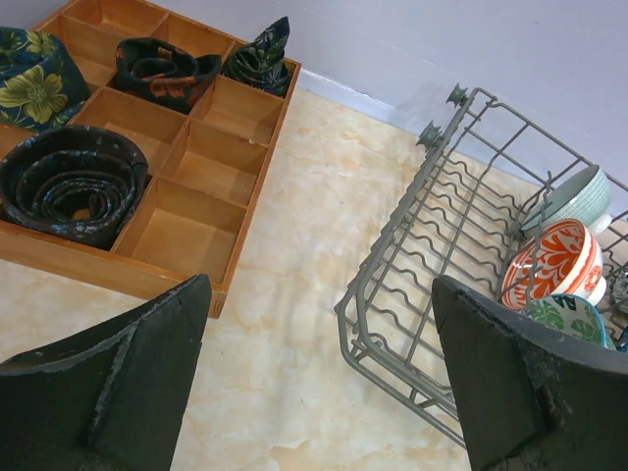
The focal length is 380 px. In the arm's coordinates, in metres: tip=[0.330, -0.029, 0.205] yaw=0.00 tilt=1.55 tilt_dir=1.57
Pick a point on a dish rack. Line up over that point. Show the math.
Dish rack: pixel (456, 220)
Going straight down, the gripper lands at: (240, 409)
Error right in the image ≈ 0.243 m
Error up in the image ≈ 0.252 m
Image right, in the arm's axes = (cos(yaw), sin(yaw)) = (cos(0.00), sin(0.00)) = (1.000, 0.000)
Image up, in the arm's axes = (-sin(yaw), cos(yaw)) = (0.000, 1.000)
Move = error right · image right + error up · image up = 0.243 · (1.000, 0.000) + 0.252 · (0.000, 1.000) = (0.243, 0.252) m
Target = tip + move = (0.330, -0.029) + (0.243, 0.252) = (0.573, 0.223) m
Length of the move = √(0.243² + 0.252²) = 0.350 m
Lined up to begin with (within 0.02 m)? 0.350 ≥ 0.02, so no
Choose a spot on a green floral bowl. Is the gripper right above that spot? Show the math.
Green floral bowl: pixel (570, 314)
Going straight down, the gripper lands at: (240, 409)
Error right in the image ≈ 0.258 m
Error up in the image ≈ 0.078 m
Image right, in the arm's axes = (cos(yaw), sin(yaw)) = (cos(0.00), sin(0.00)) = (1.000, 0.000)
Image up, in the arm's axes = (-sin(yaw), cos(yaw)) = (0.000, 1.000)
Move = error right · image right + error up · image up = 0.258 · (1.000, 0.000) + 0.078 · (0.000, 1.000) = (0.258, 0.078) m
Target = tip + move = (0.330, -0.029) + (0.258, 0.078) = (0.588, 0.049) m
Length of the move = √(0.258² + 0.078²) = 0.270 m
Lined up (within 0.02 m)? 0.270 ≥ 0.02, so no
